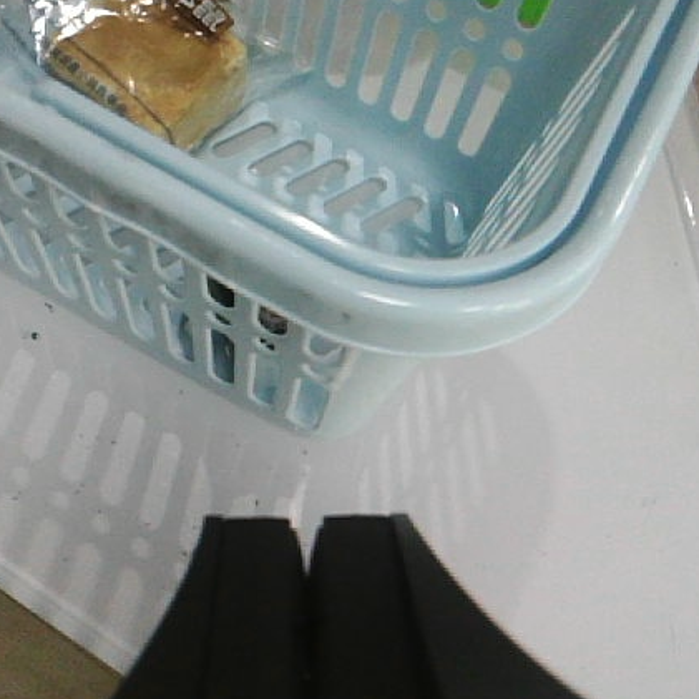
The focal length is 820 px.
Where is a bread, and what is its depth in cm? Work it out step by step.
Position in the image: (173, 77)
Opposite edges: (89, 21), (237, 106)
Size in pixels = sqrt((237 - 89)^2 + (106 - 21)^2) = 171 px
True size: about 7.9 cm
Depth = focal length * true size / size in pixels = 820 * 7.9 / 171 = 37.9 cm
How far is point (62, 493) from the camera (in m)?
0.345
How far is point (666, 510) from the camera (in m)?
0.371
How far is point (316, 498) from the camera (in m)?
0.356
